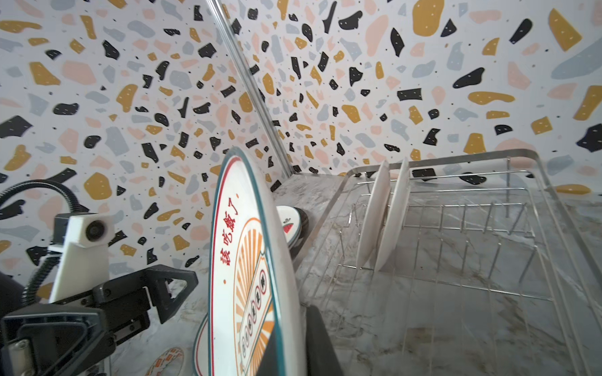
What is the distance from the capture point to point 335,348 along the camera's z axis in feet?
1.11

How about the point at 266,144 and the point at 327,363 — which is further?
the point at 266,144

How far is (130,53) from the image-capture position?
616 mm

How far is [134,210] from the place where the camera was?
644 millimetres

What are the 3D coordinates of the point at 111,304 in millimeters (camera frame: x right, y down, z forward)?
(-209, 120, 247)

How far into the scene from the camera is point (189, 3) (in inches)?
27.29

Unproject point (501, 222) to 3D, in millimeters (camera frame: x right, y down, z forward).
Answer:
(350, 57, 398)

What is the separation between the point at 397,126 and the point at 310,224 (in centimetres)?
32.2

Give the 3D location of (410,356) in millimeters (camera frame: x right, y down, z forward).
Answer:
(142, 206, 294)

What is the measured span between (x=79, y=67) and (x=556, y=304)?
0.99m

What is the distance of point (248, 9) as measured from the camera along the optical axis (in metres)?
0.67

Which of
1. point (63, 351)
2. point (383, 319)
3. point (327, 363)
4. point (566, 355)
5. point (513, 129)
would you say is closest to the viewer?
point (327, 363)

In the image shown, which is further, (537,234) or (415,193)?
(415,193)

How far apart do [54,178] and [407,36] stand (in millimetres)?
851

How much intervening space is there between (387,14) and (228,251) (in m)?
0.51

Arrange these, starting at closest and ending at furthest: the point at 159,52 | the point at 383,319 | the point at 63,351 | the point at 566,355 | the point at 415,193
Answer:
the point at 63,351
the point at 566,355
the point at 383,319
the point at 415,193
the point at 159,52

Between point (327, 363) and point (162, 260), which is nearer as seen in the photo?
point (327, 363)

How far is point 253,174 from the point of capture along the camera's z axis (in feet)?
0.28

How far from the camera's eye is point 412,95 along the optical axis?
19.90 inches

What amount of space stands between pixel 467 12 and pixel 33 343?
2.154 ft

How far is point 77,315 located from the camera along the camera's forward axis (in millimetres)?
175

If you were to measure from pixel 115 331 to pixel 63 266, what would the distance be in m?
0.09

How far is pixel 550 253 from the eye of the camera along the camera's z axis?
0.33 meters
